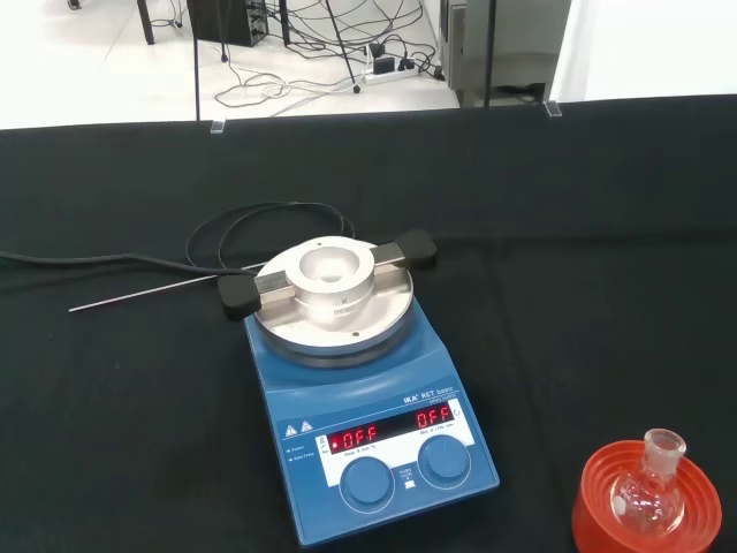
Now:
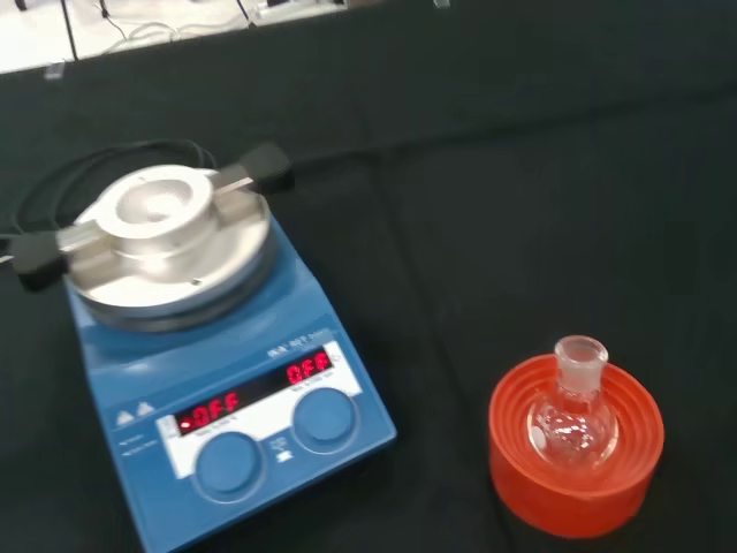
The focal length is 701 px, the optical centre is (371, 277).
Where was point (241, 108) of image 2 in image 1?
[376, 185]
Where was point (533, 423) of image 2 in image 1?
[616, 493]
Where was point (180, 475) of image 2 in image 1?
[330, 483]
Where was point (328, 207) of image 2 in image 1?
[446, 283]
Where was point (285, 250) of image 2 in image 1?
[418, 316]
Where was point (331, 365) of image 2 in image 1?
[452, 418]
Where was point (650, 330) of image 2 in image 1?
[715, 433]
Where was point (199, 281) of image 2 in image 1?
[358, 333]
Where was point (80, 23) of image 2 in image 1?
[202, 64]
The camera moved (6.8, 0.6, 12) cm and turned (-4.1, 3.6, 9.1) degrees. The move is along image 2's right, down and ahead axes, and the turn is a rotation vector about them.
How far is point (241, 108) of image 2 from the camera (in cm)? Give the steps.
Same point in image 1: (376, 185)
Lens distortion: small
Without the rotation = (376, 185) rotated by (4.1, -3.6, -9.1) degrees = (313, 137)
Parallax in x = 313 - 241 = 72 px
Pixels from centre = 313 - 371 = -58 px
Depth = (focal length × move right - pixels from centre × move ahead) / parallax = (701 × 6.8 - (-58) × 12) / 72 = (4766.8 - (-696)) / 72 = 5462.8 / 72 = 75.9 cm
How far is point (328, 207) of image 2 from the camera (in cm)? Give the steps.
Same point in image 1: (446, 283)
Lens distortion: small
Without the rotation = (446, 283) rotated by (4.1, -3.6, -9.1) degrees = (398, 225)
Parallax in x = 398 - 328 = 70 px
Pixels from centre = 398 - 371 = 27 px
Depth = (focal length × move right - pixels from centre × move ahead) / parallax = (701 × 6.8 - 27 × 12) / 70 = (4766.8 - 324) / 70 = 4442.8 / 70 = 63.5 cm
